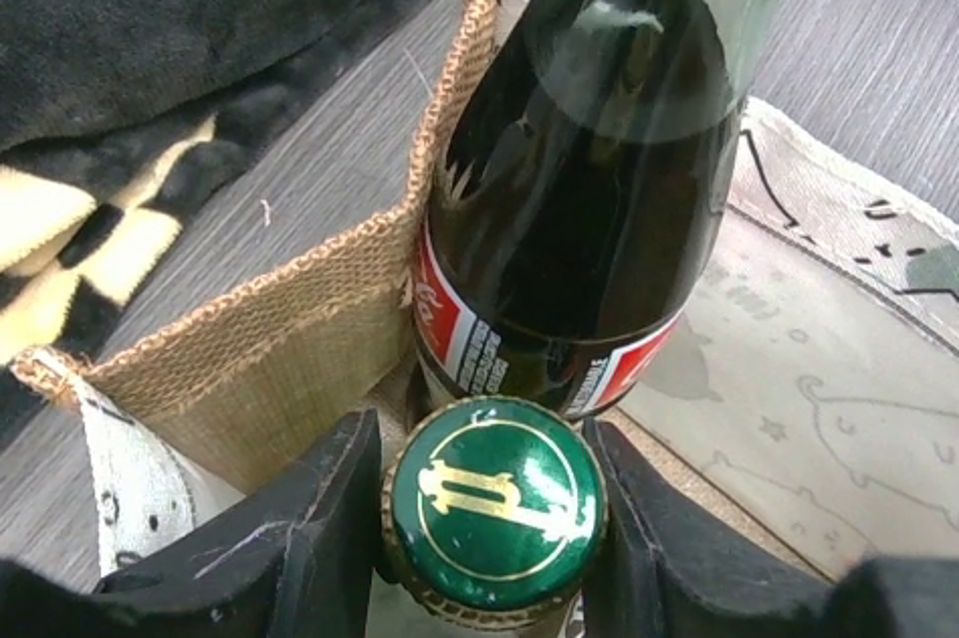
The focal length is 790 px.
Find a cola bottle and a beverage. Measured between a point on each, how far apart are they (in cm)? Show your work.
Cola bottle: pixel (578, 162), depth ≈ 10.9 cm
Beverage: pixel (493, 501), depth ≈ 9.9 cm
Difference in the image plane ≈ 4.6 cm
Depth difference = 10.9 − 9.9 = 1.0 cm
Straight-line distance = √(difference in the image plane² + depth difference²) = √(4.6² + 1.0²) = 4.7 cm
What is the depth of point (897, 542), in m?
0.23
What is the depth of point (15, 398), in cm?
26.2
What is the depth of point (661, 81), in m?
0.10
